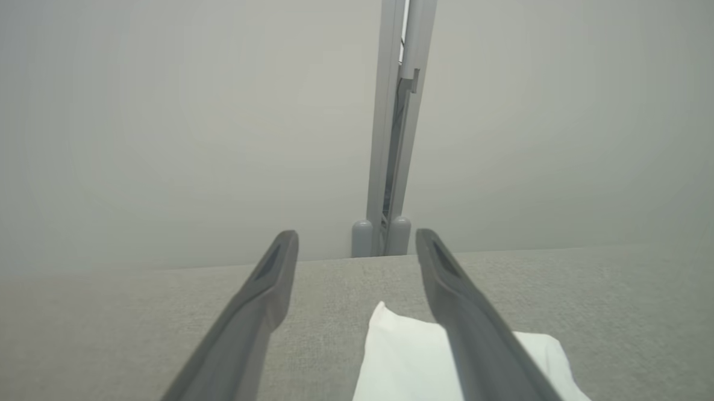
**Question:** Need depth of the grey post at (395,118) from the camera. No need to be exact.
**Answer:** The distance from the camera to the grey post at (395,118) is 19 inches.

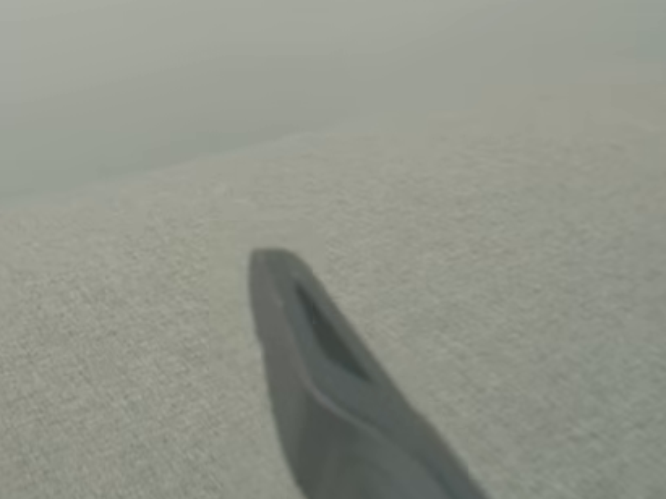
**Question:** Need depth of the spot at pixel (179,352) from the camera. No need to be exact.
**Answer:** The distance from the camera to the spot at pixel (179,352) is 10 inches.

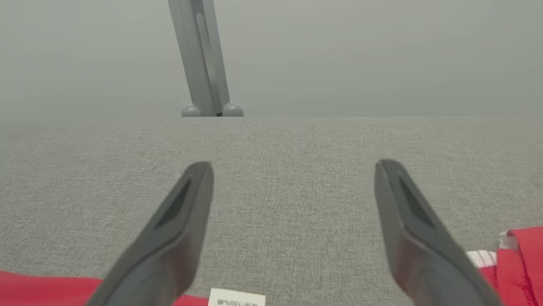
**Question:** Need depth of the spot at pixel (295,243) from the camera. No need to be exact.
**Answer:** The distance from the camera to the spot at pixel (295,243) is 10 inches.

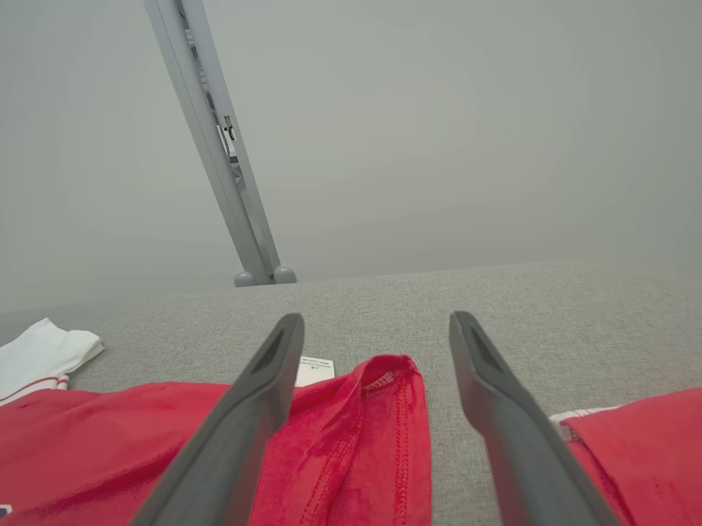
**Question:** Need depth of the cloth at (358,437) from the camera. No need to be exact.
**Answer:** The distance from the camera to the cloth at (358,437) is 7 inches.

